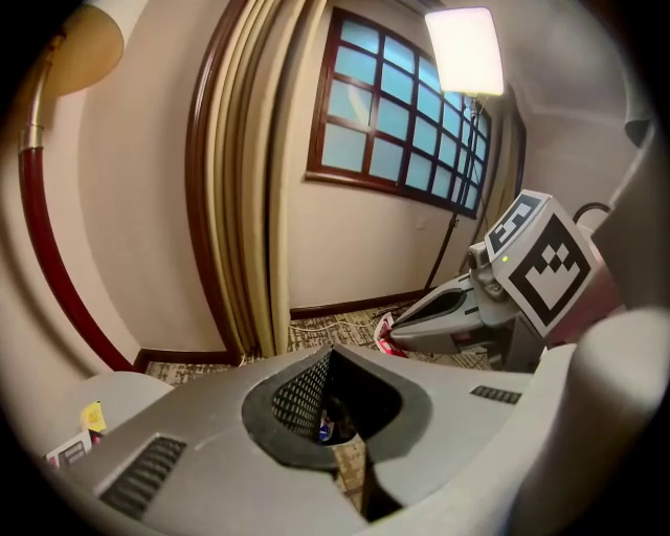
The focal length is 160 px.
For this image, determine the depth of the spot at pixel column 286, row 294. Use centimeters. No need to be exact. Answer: about 67 cm
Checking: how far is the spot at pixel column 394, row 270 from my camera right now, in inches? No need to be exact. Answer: about 47 in
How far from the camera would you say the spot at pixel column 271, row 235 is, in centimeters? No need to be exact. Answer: about 51 cm
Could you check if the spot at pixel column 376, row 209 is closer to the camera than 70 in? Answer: yes
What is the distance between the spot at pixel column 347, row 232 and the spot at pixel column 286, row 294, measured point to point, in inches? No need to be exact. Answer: about 20 in
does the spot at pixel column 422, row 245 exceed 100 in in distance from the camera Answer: no
